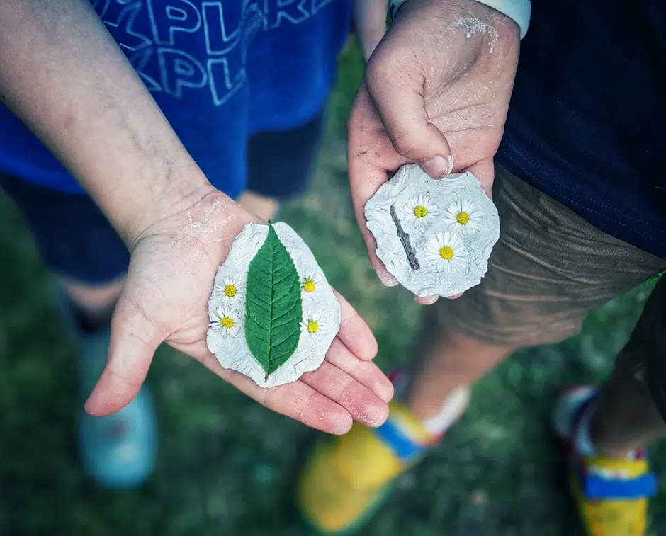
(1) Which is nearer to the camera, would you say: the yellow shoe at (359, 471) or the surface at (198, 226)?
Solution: The surface at (198, 226)
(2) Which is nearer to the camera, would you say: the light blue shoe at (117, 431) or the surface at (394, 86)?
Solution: The surface at (394, 86)
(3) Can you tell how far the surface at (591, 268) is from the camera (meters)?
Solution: Roughly 0.653 meters
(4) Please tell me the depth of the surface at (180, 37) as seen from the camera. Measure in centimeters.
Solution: Roughly 62.7 centimeters
